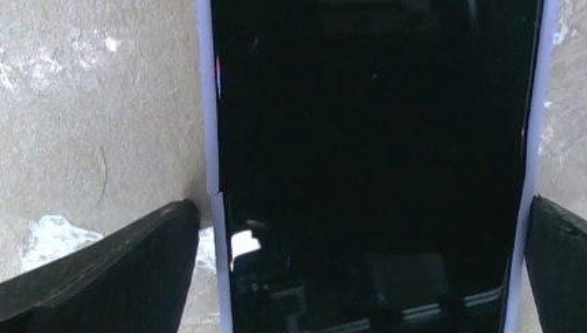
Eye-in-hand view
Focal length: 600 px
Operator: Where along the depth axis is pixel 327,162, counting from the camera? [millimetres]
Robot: Roughly 139 millimeters from the viewpoint.
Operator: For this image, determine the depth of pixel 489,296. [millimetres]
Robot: 154 millimeters or so.
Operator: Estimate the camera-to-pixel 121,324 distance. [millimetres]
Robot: 109 millimeters.
